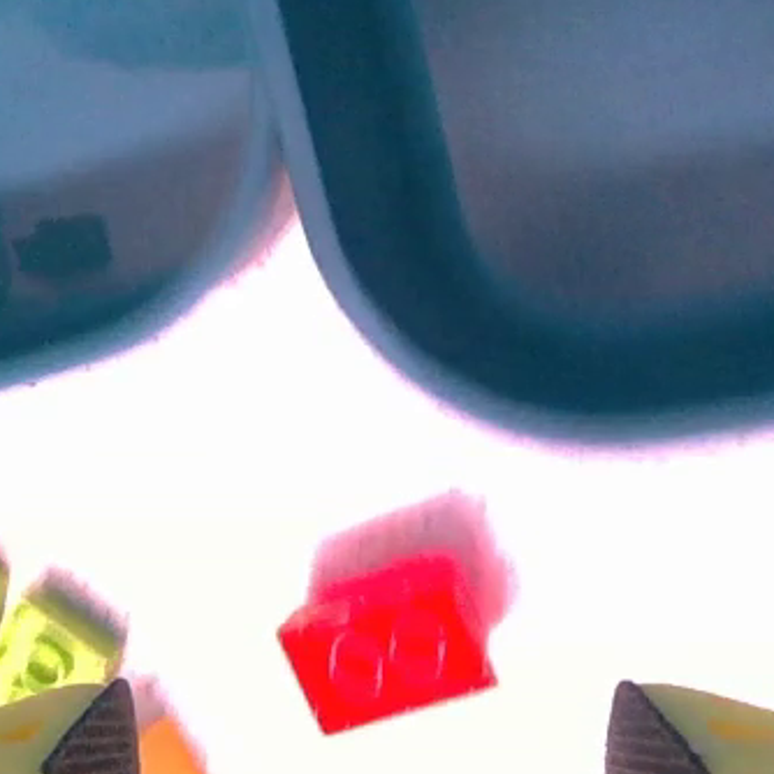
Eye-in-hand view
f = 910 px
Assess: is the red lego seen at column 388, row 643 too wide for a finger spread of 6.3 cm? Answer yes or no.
No.
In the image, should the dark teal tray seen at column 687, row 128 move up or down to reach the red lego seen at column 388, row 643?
down
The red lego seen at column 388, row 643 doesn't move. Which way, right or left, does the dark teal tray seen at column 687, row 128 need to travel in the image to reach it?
left
